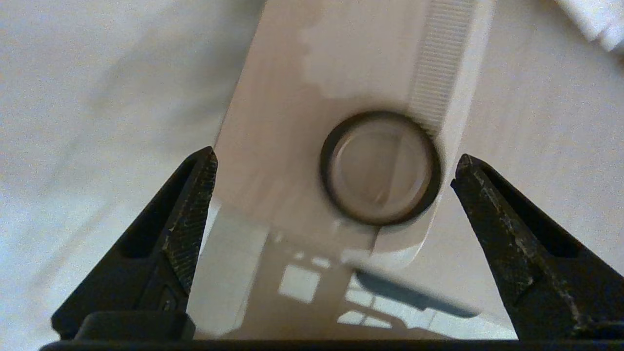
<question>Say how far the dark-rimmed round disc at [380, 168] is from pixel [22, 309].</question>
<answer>0.183 m.</answer>
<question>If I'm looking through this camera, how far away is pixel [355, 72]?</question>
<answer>0.153 m.</answer>
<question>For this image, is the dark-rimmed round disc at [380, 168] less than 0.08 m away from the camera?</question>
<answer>No.</answer>
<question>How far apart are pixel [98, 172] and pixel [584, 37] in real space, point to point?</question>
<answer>0.237 m.</answer>
